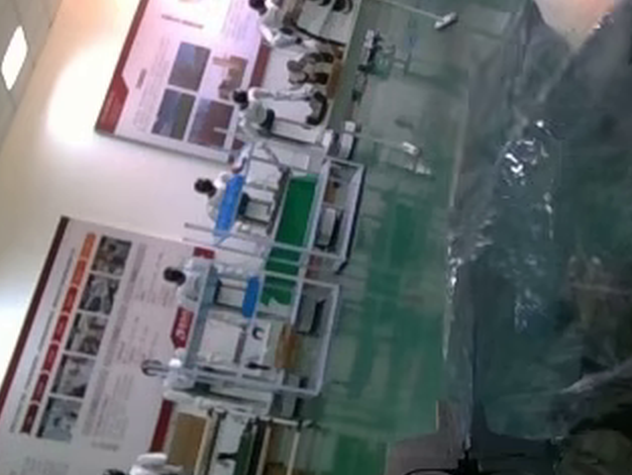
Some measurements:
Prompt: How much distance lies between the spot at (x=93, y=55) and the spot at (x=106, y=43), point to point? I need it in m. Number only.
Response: 0.173

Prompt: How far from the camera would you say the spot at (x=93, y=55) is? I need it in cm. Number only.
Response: 824.6

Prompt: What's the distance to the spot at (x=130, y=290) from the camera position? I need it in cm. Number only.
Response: 770.8

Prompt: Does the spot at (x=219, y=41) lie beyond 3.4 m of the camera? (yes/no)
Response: yes

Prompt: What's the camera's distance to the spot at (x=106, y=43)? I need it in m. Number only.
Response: 8.267

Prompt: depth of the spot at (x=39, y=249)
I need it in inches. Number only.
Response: 309.0

